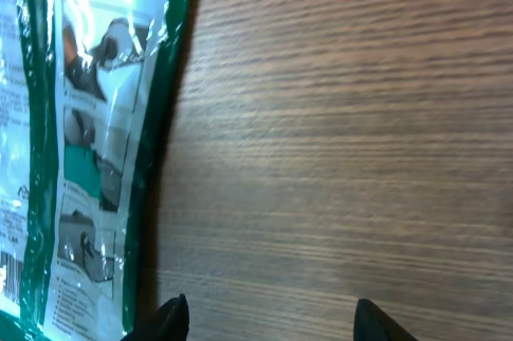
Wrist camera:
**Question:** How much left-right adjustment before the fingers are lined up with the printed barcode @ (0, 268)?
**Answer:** left: 7 in

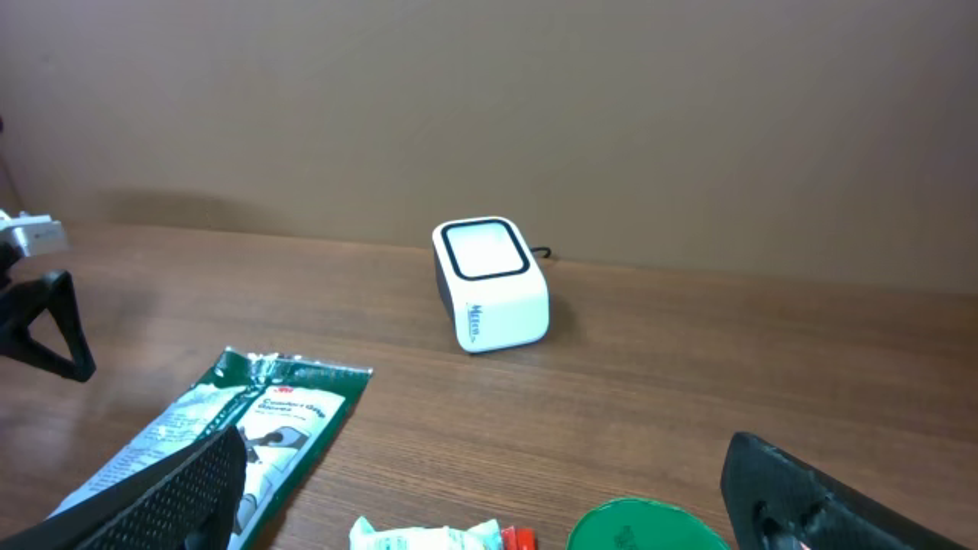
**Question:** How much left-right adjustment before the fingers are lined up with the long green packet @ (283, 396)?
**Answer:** left: 6 in

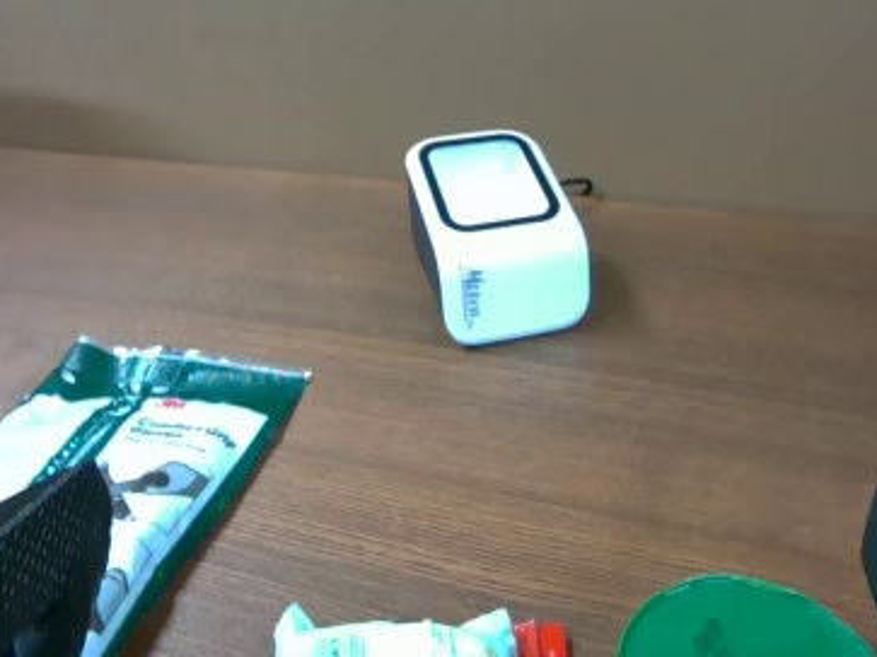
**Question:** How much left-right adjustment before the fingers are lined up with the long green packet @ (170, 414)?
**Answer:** left: 6 in

